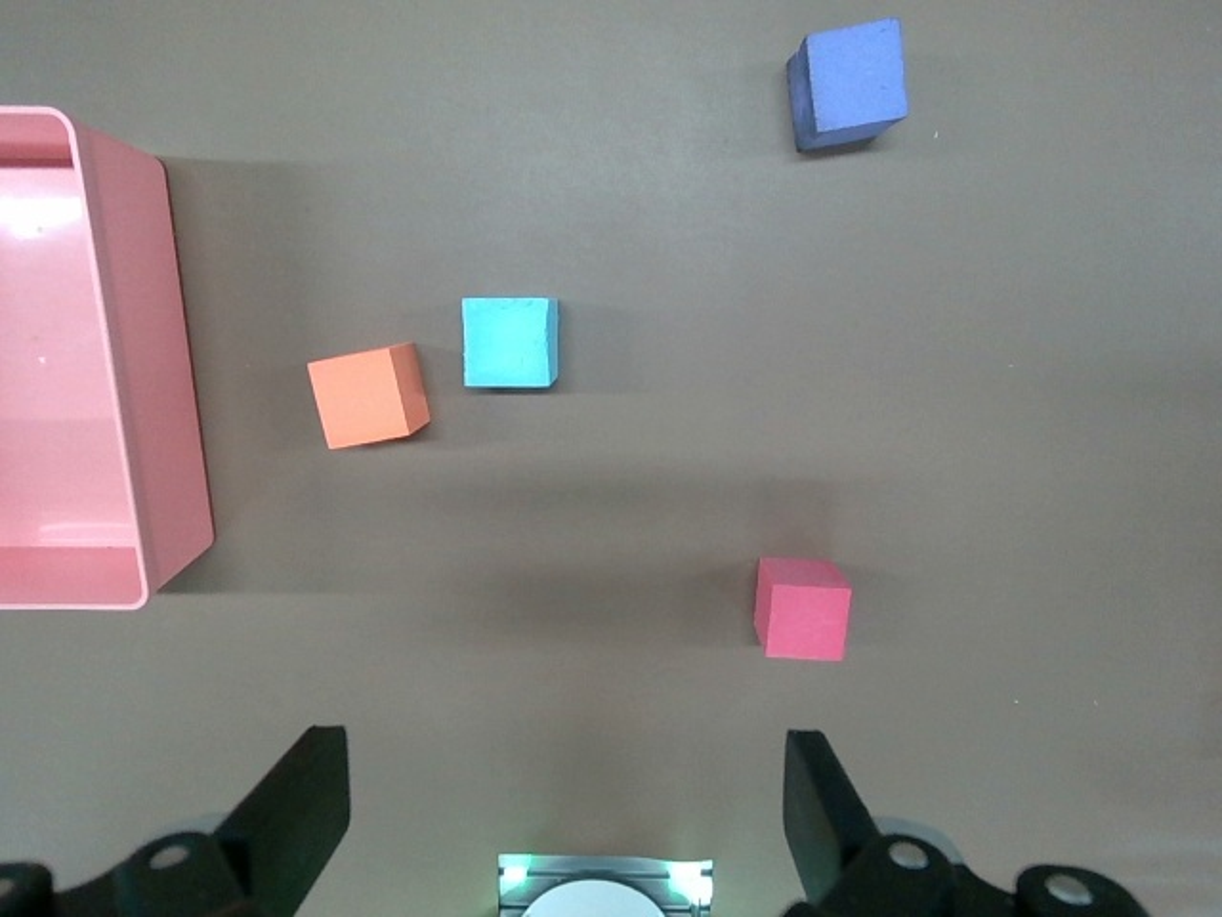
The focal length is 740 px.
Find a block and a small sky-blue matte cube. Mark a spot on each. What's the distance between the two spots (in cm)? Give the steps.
Block: at (846, 71), depth ≈ 46.2 cm
Small sky-blue matte cube: at (510, 335), depth ≈ 49.9 cm
Offset in the image plane ≈ 26.9 cm
Depth offset = 49.9 - 46.2 = 3.7 cm
Total distance = √(offset in the image plane² + depth offset²) = √(26.9² + 3.7²) = 27.2 cm
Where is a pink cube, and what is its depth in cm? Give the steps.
Pixel: (804, 597)
Opposite edges: (799, 657), (806, 560)
Size in the image = √((806 - 799)² + (657 - 560)²) = 97 px
Real size ≈ 7.6 cm
Depth = focal length × real size / size in the image = 740 × 7.6 / 97 = 58.0 cm
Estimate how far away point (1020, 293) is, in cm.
54.8
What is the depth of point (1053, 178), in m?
0.529
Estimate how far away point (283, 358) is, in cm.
56.9
